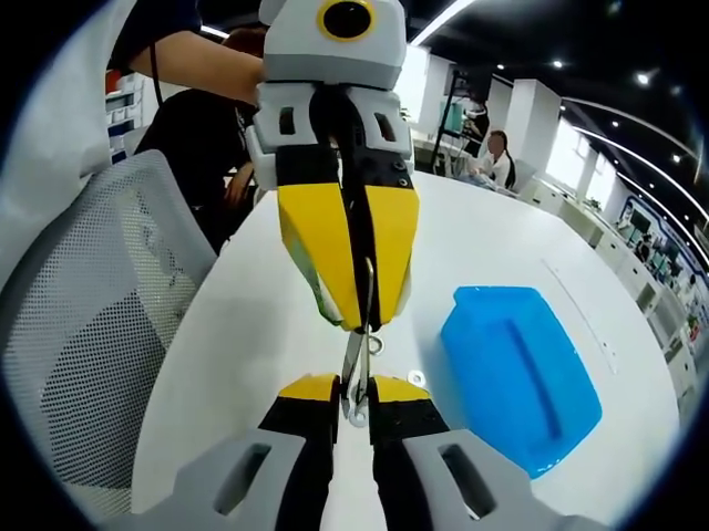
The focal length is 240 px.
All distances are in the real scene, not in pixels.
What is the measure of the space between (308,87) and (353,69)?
0.089ft

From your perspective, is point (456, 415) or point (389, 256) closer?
point (389, 256)

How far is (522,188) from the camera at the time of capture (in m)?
1.833

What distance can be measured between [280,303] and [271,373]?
74 mm

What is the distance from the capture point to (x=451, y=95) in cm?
139.1

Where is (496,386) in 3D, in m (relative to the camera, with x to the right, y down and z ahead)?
(0.095, 0.079, 0.124)

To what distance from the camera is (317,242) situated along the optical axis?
0.067m

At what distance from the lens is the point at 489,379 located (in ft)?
0.436

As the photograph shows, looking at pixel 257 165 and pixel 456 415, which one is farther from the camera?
pixel 456 415

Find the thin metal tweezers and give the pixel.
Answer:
(352, 360)

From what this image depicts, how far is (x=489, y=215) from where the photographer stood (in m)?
0.521

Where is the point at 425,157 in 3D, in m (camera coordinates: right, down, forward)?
(0.672, -1.102, 2.025)

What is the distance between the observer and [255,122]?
0.081 meters

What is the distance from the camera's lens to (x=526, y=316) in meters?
0.210

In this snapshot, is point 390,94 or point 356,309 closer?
point 356,309

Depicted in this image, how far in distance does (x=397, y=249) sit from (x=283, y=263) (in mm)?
212

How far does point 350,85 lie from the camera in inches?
4.06

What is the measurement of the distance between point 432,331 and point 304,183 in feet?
0.626
